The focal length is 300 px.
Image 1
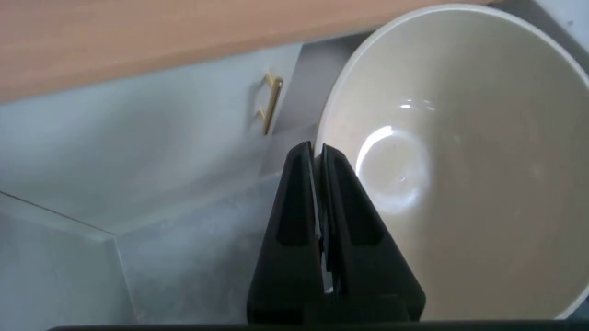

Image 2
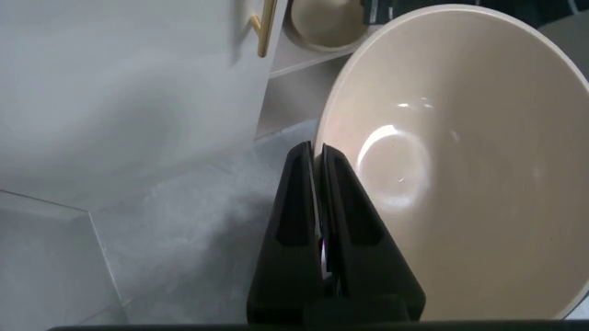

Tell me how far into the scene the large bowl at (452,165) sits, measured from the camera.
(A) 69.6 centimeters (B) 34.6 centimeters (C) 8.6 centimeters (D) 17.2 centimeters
(D)
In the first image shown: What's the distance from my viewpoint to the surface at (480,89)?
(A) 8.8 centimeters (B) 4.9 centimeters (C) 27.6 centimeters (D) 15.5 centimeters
(D)
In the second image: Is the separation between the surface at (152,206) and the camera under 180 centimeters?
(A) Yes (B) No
(A)
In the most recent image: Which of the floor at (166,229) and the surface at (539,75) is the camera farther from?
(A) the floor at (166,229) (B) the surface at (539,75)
(A)
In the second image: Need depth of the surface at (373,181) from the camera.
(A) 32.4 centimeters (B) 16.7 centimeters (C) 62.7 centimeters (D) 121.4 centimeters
(B)
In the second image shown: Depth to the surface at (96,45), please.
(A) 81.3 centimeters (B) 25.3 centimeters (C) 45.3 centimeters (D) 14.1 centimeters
(B)
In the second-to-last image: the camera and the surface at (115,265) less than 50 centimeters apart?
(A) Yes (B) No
(B)
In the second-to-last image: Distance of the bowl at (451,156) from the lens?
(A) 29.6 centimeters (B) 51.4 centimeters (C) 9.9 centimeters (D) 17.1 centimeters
(D)
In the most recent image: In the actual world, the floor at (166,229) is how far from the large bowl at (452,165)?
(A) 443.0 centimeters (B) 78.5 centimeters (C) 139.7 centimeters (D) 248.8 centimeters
(B)
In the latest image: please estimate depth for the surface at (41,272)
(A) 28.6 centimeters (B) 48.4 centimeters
(B)
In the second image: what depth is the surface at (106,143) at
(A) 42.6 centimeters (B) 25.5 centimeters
(A)
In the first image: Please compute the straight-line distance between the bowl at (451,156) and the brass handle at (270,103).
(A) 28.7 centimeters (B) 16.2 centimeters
(A)
